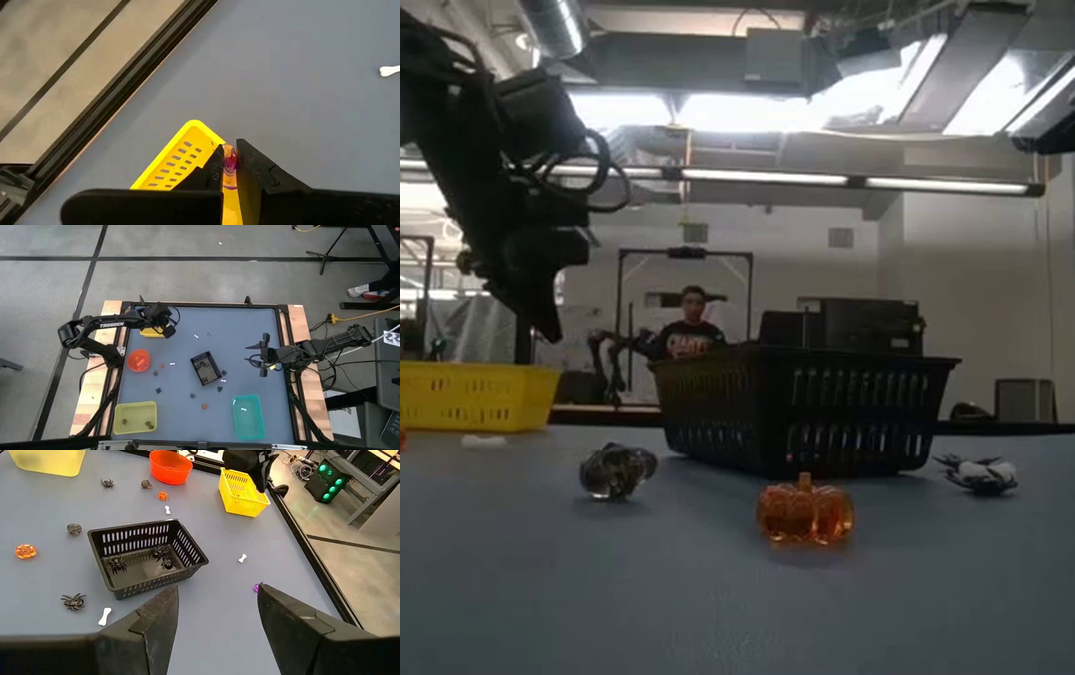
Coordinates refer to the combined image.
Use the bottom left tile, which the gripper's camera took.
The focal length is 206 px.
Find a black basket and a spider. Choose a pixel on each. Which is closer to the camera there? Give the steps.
Black basket: at (146, 557), depth ~ 36.4 cm
Spider: at (74, 600), depth ~ 27.6 cm
Depths: 27.6 < 36.4
Answer: spider
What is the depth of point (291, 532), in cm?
57.4
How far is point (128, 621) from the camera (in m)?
0.067
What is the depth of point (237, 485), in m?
0.621
